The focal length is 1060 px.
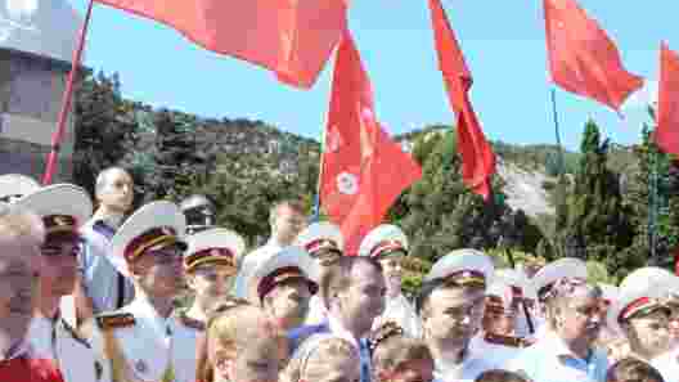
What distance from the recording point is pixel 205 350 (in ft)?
12.2

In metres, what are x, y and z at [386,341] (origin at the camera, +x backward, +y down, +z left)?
(-4.34, 0.61, -0.19)

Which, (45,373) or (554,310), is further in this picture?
(554,310)

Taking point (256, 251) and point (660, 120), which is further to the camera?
point (660, 120)

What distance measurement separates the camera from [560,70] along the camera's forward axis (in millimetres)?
9734

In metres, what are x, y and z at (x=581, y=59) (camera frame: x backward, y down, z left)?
(-9.84, -1.20, -2.21)

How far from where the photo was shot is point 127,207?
707cm

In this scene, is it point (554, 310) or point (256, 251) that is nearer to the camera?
point (554, 310)

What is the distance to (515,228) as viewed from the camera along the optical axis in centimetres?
4953

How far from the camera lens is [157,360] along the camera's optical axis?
4463mm

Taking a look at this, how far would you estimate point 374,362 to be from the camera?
4.35m

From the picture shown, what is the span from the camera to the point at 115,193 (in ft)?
22.2

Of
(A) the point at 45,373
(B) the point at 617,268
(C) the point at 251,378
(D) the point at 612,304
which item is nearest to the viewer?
(A) the point at 45,373

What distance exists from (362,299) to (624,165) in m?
46.7

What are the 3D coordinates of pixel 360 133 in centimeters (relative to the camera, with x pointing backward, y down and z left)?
(-846, -46, -17)

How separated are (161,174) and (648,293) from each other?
2532cm

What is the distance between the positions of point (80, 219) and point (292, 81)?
7.46 feet

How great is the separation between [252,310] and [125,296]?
2.75 meters

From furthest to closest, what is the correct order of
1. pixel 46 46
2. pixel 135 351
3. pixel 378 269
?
pixel 46 46
pixel 378 269
pixel 135 351

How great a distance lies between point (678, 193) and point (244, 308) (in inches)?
1626

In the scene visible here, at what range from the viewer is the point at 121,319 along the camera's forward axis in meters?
4.46

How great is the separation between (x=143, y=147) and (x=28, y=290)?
30280 mm

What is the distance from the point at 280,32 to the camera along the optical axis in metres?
6.36
